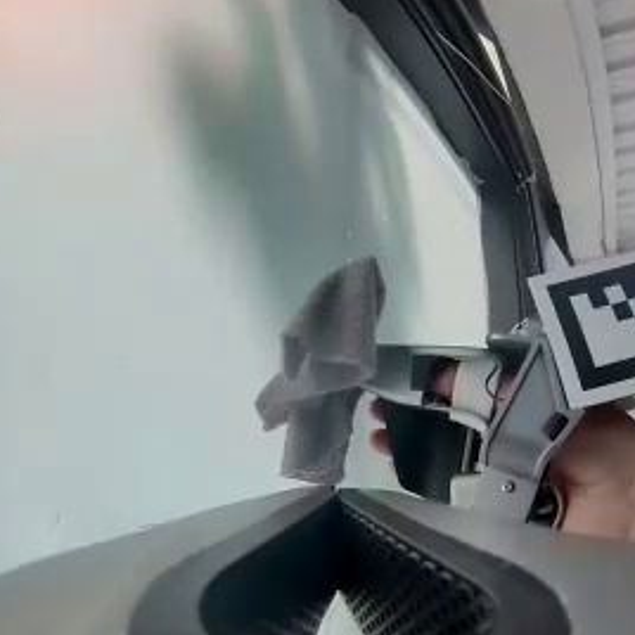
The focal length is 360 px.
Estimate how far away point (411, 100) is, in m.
0.451
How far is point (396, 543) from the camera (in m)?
0.076
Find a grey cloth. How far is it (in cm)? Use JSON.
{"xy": [335, 335], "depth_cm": 17.6}
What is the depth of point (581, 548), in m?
0.060
